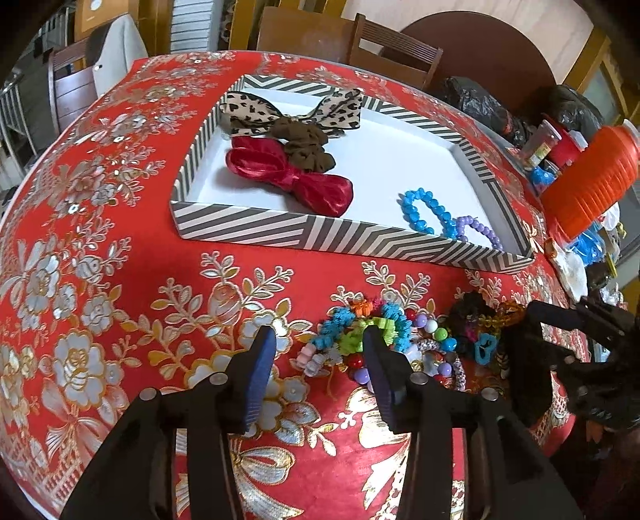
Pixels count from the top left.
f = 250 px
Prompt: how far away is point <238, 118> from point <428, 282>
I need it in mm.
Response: 212 mm

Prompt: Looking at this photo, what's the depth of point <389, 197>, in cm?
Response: 21.4 cm

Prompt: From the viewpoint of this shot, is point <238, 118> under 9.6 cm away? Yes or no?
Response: no

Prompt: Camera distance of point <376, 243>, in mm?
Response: 156 mm

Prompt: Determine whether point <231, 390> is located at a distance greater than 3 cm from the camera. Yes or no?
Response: yes

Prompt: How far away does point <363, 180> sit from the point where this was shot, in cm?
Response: 21.5 cm

